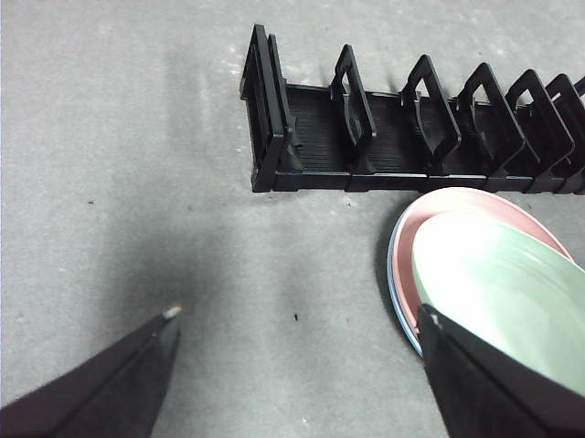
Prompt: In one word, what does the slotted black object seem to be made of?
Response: Plastic

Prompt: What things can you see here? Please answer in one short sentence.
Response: I can see a black rack with upright dividers and a stack of pink, blue and pale green dishes on a grey surface.

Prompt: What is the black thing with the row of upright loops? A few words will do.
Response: A dish rack

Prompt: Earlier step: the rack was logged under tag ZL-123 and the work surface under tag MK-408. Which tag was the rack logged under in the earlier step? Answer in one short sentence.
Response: The rack was logged under tag ZL-123.

Prompt: distance camera the black plate rack at pixel <410, 138>
Response: ~0.442 meters

Prompt: What is the distance between the camera and the green plate at pixel <503, 282>?
Response: ~0.398 meters

